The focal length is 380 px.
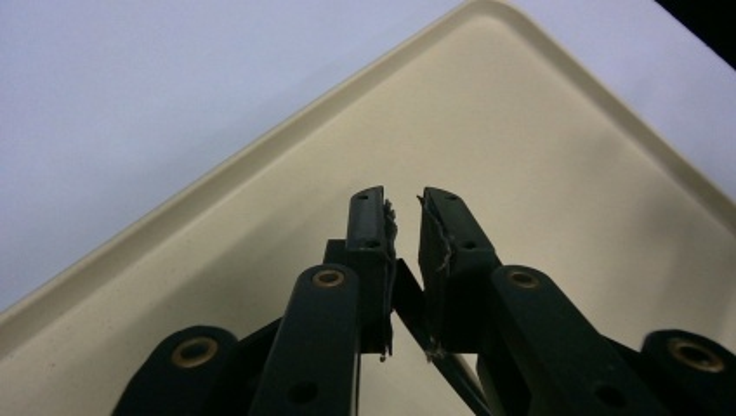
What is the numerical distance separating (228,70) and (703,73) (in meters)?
0.392

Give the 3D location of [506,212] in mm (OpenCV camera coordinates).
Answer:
(72, 2, 198)

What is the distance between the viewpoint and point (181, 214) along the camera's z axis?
0.468 ft

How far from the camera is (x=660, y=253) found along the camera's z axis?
0.222 metres

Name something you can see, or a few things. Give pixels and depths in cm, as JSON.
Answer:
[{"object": "dark handle", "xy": [415, 321], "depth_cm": 9.5}]

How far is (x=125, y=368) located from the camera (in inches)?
4.81

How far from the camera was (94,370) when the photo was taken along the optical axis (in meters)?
0.120

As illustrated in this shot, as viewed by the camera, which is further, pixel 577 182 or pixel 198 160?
pixel 577 182

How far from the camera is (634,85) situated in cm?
28.6

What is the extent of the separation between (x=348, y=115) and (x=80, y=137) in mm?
113

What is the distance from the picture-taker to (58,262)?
0.130 meters

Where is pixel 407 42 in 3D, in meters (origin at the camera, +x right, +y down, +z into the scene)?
(0.022, -0.093, 0.209)

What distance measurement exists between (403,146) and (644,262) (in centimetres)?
15.6

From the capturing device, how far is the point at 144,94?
163 mm

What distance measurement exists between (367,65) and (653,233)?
7.79 inches

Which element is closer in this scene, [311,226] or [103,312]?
[103,312]

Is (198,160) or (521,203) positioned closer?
(198,160)

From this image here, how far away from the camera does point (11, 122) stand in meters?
0.143
